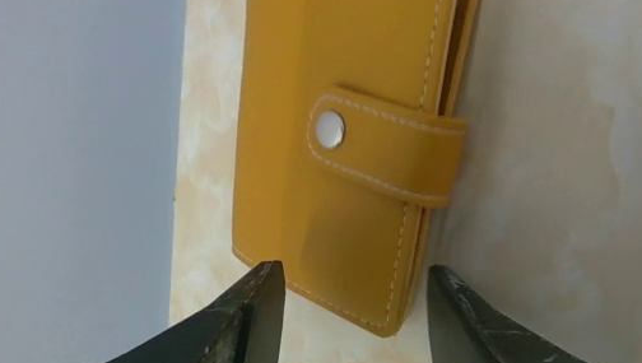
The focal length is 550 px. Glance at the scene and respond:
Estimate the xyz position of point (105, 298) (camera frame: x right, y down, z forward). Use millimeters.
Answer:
(-120, 66, 310)

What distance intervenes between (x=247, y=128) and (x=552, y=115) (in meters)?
0.092

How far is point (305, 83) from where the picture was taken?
0.152 meters

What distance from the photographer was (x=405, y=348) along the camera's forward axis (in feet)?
0.522

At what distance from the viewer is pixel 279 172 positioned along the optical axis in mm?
166

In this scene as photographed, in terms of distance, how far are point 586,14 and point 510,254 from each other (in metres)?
0.057

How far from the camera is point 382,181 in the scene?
0.441ft

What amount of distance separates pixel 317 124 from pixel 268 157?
1.14 inches

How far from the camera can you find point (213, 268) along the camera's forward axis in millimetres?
230

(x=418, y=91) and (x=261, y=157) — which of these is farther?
(x=261, y=157)

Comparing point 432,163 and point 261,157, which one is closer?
point 432,163

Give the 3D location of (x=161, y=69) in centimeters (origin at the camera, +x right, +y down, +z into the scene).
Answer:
(-7.5, -5.2, 26.6)

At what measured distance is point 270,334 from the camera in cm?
12.5

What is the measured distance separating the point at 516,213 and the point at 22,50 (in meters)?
0.222

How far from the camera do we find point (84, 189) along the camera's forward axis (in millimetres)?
284

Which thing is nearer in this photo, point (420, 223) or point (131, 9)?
point (420, 223)

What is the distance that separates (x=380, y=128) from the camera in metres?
0.133

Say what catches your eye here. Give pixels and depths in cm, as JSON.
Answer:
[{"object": "card holder", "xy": [350, 107], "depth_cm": 13.8}]
